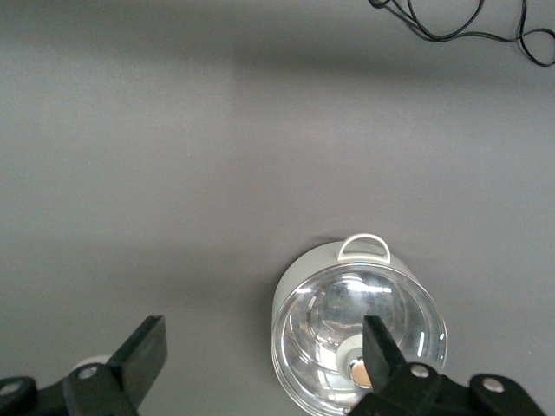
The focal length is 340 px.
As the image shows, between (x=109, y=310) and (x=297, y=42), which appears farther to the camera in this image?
(x=109, y=310)

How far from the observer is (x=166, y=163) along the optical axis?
56.0cm

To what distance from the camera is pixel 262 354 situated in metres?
0.603

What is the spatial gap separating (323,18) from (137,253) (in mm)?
497

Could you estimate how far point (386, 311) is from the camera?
549mm

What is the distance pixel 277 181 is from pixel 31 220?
433mm

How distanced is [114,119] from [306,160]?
0.326m

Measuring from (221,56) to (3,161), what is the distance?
411 mm

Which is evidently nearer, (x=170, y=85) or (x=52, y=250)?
(x=170, y=85)

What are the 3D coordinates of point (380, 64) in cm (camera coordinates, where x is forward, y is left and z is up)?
(53.5, -16.1, 23.2)

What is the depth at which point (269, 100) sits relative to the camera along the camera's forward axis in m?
0.545

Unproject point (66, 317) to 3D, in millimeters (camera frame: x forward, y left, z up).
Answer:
(599, 385, -195)

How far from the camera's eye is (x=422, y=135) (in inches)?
21.55

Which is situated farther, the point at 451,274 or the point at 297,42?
the point at 451,274

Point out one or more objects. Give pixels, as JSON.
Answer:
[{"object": "lid", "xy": [360, 334]}]

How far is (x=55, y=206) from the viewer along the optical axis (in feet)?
1.879

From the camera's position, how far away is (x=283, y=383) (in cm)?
46.3

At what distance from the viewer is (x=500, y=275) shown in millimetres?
575
